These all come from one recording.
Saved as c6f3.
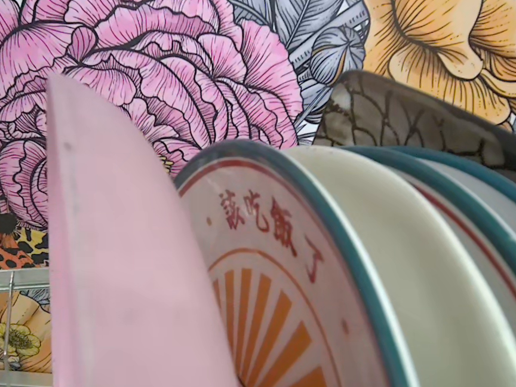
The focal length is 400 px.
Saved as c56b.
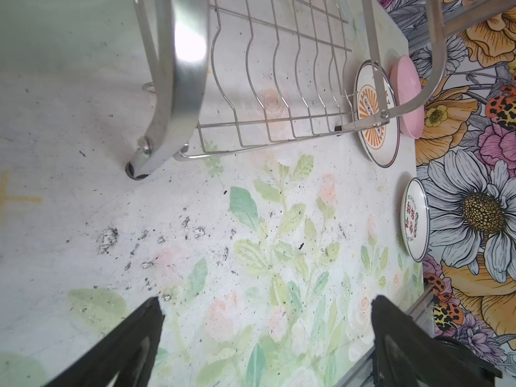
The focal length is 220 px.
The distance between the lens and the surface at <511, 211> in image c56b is 524 millimetres.
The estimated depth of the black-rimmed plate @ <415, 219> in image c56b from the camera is 573 millimetres.
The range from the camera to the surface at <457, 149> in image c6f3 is 149 millimetres.
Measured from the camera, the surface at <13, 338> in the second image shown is 139 millimetres away.
